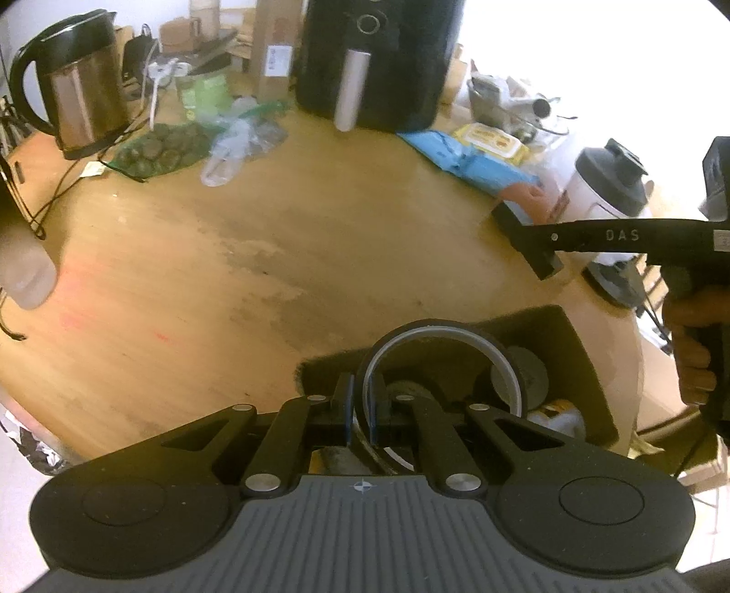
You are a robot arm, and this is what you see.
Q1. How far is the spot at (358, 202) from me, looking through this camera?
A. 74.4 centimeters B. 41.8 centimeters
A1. B

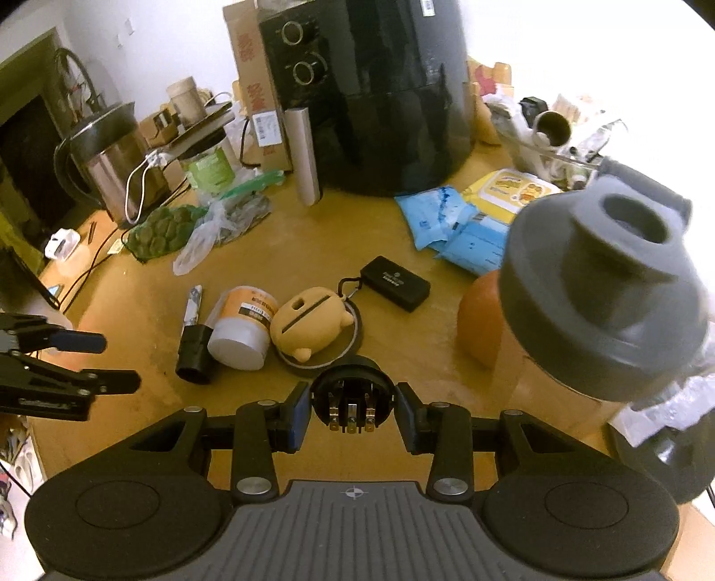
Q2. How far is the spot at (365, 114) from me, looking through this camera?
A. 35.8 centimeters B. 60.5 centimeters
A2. A

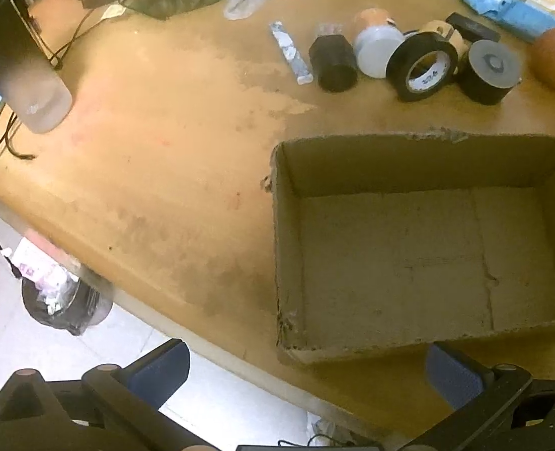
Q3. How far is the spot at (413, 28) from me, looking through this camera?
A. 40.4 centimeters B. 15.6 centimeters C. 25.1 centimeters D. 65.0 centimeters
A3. A

